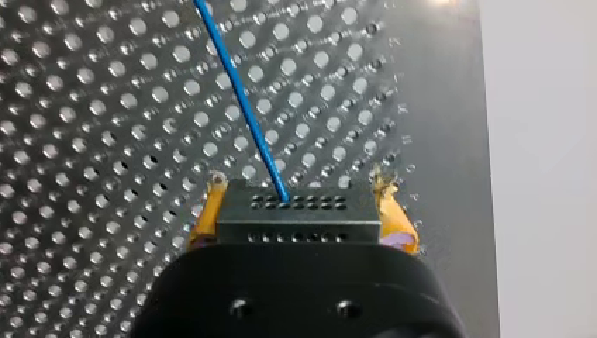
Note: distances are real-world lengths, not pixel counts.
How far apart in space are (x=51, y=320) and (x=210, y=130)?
0.19m

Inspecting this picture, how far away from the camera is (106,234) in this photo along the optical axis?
0.29m

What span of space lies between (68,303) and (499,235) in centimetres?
33.0

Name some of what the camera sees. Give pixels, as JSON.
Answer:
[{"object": "connector", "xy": [299, 211]}]

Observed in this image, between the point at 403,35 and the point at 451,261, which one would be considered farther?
the point at 451,261

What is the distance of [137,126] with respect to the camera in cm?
26.8

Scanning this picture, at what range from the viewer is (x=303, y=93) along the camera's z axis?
0.26 meters

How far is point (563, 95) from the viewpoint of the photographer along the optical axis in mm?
299

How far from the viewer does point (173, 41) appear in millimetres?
250

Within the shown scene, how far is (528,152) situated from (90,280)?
0.33 metres

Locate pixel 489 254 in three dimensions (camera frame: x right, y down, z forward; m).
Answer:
(0.146, 0.057, 0.328)

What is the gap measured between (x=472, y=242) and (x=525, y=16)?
16.3 cm

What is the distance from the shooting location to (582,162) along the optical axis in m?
0.32

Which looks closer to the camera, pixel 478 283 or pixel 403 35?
pixel 403 35

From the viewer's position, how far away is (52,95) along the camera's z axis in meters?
0.26

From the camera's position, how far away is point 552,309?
36.1 cm

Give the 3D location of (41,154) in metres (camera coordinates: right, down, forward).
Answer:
(-0.166, -0.017, 0.273)
